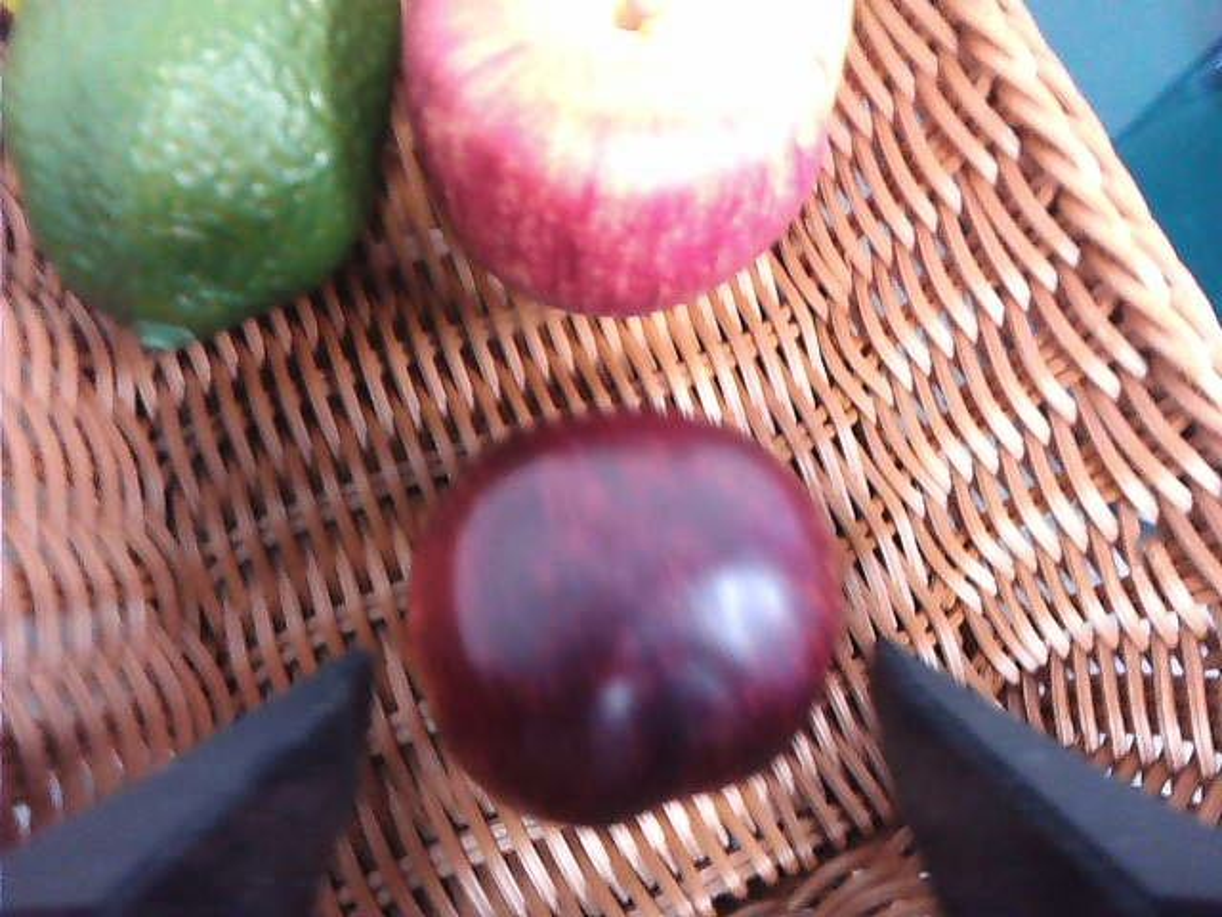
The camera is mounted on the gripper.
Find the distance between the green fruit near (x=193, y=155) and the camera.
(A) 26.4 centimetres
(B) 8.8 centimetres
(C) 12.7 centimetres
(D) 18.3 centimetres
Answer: C
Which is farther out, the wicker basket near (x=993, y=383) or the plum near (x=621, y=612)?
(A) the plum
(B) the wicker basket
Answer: B
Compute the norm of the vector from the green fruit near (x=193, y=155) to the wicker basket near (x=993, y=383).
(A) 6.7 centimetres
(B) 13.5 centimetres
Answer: B
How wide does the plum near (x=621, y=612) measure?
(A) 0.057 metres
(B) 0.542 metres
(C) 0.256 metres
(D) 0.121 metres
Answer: A
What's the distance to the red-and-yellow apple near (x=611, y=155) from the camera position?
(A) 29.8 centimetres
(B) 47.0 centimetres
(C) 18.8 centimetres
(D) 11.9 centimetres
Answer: D
